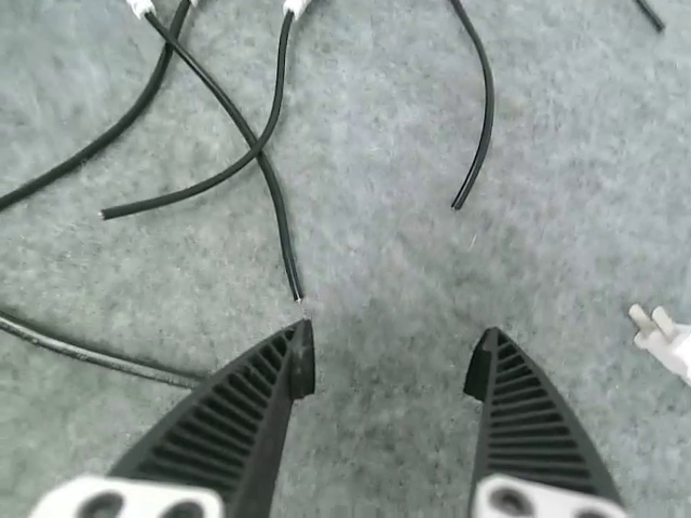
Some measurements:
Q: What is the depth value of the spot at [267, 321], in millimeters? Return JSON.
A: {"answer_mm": 181}
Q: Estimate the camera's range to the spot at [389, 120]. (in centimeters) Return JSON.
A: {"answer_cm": 21.9}
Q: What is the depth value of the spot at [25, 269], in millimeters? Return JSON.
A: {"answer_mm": 165}
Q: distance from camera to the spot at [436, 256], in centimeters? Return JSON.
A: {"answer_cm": 20.7}
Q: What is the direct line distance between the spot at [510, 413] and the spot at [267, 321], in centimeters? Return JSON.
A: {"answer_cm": 10.6}
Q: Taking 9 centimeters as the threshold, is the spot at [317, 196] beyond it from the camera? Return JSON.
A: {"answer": true}
